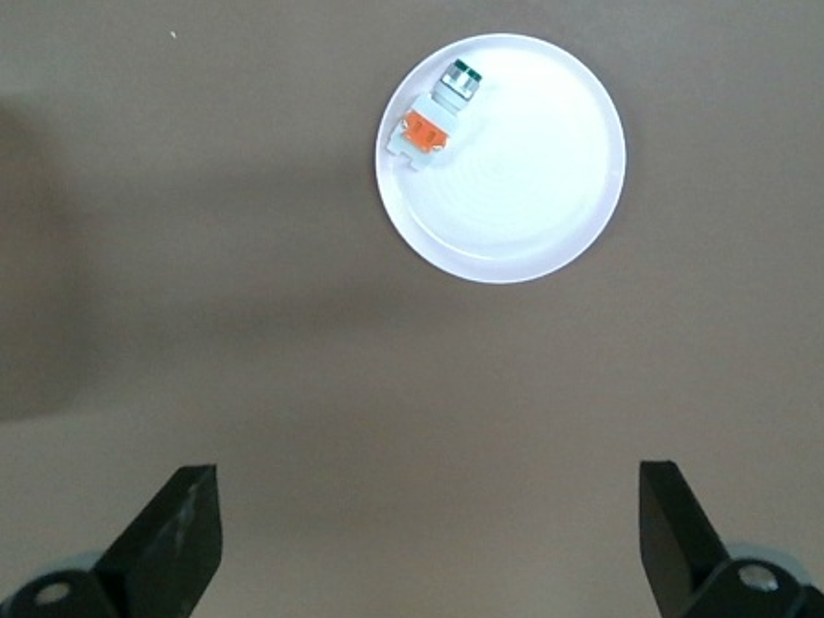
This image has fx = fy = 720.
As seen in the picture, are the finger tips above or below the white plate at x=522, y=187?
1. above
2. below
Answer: 2
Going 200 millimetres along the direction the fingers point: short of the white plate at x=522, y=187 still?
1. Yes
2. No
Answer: 1
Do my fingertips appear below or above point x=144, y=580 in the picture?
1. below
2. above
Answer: 2
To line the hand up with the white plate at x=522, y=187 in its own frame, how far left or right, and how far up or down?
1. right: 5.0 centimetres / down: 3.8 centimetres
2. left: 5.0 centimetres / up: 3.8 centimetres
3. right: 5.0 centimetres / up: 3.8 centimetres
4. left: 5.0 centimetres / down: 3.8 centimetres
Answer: 3
